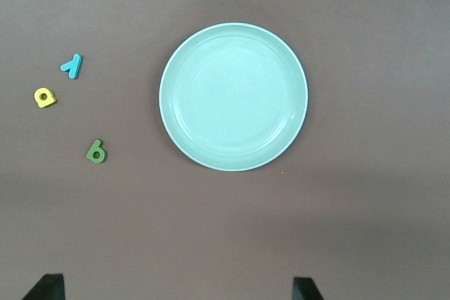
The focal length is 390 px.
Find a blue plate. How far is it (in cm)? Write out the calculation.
Location: (232, 97)
Opposite edges: (159, 97), (307, 97)
Span in the image = 307 − 159 = 148 px
Physical span ≈ 19.8 cm
Depth = focal length × physical span / span in the image = 390 × 19.8 / 148 = 52.2 cm
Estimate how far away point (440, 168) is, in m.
0.551
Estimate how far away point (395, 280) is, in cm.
58.3
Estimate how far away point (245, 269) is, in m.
0.589
